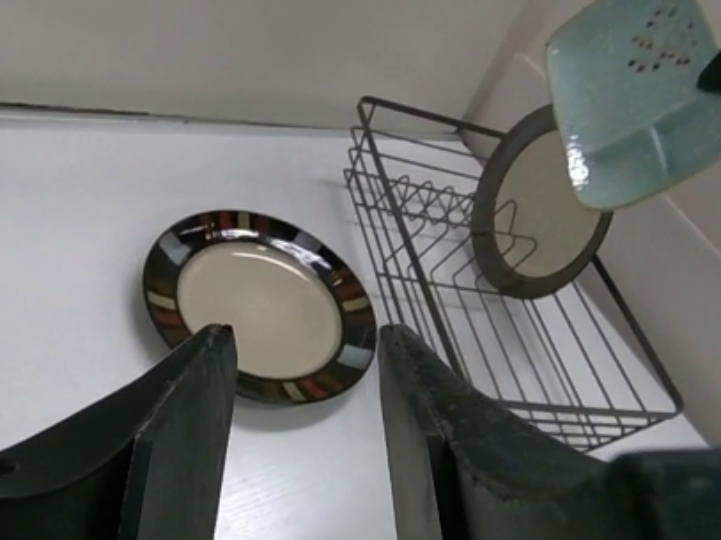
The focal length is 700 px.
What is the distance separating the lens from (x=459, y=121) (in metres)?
1.033

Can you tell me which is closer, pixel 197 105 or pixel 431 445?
pixel 431 445

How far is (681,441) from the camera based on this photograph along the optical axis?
2.649 feet

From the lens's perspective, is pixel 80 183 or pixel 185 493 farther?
pixel 80 183

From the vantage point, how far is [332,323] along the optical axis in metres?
0.655

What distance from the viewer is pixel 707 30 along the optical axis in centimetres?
52.8

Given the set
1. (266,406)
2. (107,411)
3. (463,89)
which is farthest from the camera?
(463,89)

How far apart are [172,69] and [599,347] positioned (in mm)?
598

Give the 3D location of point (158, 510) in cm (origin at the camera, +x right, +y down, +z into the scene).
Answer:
(-2.5, 3.0, 8.6)

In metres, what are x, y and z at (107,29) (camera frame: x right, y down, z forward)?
(-0.255, -0.243, 0.681)

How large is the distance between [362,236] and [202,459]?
67.8 cm

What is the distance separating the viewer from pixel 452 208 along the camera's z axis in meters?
0.915

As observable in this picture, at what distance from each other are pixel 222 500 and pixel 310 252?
0.274 metres

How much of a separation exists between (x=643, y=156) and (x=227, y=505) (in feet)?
1.337

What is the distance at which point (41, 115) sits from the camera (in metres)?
0.688

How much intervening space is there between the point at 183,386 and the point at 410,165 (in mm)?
863

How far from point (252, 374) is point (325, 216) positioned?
0.260m

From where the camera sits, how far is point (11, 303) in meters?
0.528

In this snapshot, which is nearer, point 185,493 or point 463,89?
point 185,493

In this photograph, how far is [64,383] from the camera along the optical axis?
0.503 metres

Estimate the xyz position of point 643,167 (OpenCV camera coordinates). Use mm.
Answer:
(216, -79, 536)

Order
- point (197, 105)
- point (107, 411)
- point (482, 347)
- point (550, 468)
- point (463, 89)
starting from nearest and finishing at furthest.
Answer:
point (550, 468) → point (107, 411) → point (482, 347) → point (197, 105) → point (463, 89)

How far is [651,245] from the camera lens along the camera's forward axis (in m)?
0.895
